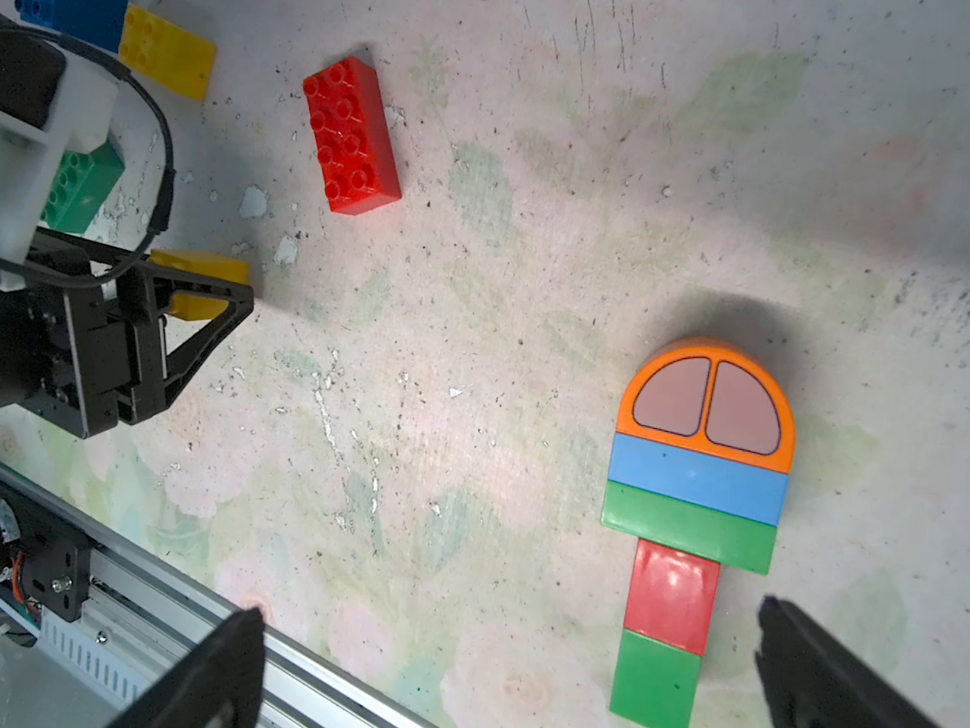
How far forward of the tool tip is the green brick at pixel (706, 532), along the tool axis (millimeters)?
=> 83 mm
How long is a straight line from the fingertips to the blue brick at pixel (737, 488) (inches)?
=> 5.2 in
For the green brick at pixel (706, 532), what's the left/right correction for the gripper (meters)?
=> 0.079 m to the right
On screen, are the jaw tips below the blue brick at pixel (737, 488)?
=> yes
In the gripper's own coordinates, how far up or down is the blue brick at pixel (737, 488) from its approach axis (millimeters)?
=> 46 mm down
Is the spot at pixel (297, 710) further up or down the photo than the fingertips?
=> down
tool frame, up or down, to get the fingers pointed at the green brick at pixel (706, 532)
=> down
